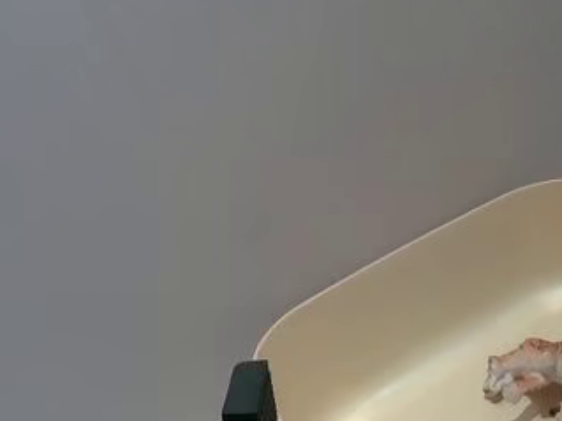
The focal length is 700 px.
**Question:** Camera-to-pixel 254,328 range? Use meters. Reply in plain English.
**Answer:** From where the picture was taken, pixel 254,328 is about 0.382 meters away.

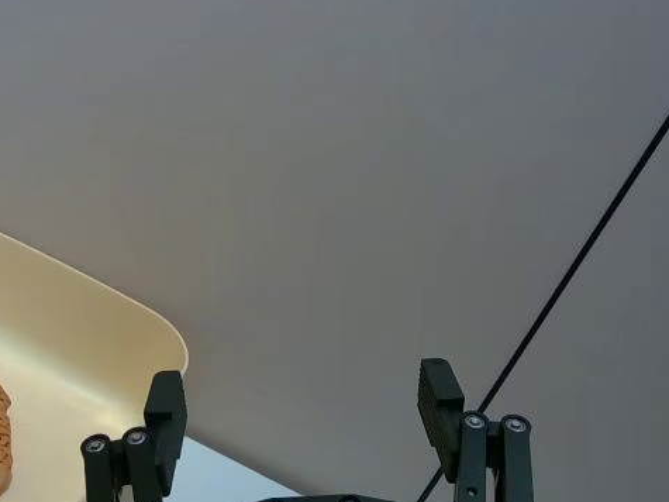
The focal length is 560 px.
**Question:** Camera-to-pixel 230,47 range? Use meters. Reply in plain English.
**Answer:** From where the picture was taken, pixel 230,47 is about 0.300 meters away.

